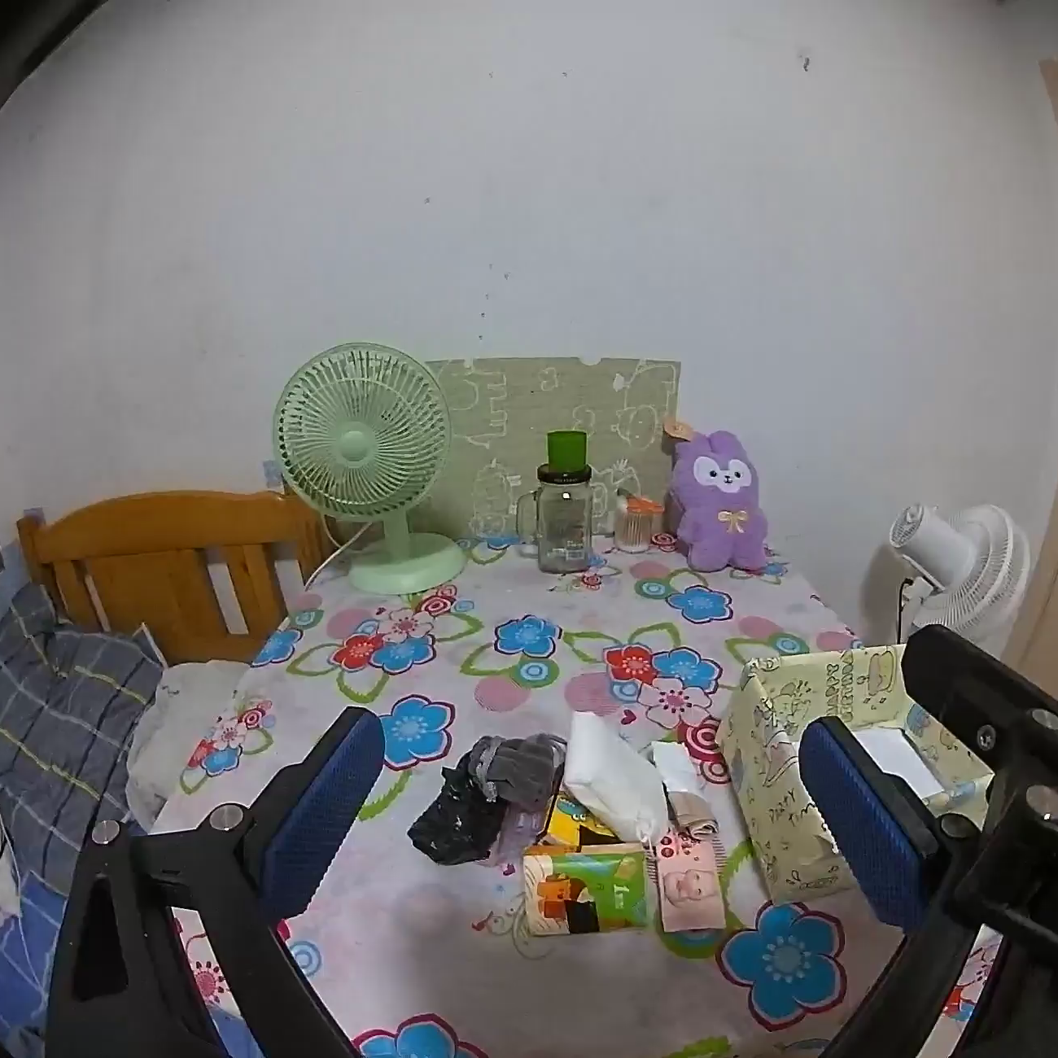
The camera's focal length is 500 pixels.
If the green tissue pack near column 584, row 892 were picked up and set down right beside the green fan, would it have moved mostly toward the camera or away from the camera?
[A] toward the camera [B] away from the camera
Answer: B
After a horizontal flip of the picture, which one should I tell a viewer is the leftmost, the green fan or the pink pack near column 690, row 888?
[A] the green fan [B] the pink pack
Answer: B
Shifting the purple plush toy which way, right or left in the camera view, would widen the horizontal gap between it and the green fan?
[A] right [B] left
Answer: A
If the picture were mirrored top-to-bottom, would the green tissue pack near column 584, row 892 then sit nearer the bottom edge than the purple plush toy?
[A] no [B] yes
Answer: A
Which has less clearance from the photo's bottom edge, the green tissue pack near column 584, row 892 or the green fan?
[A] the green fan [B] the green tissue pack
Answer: B
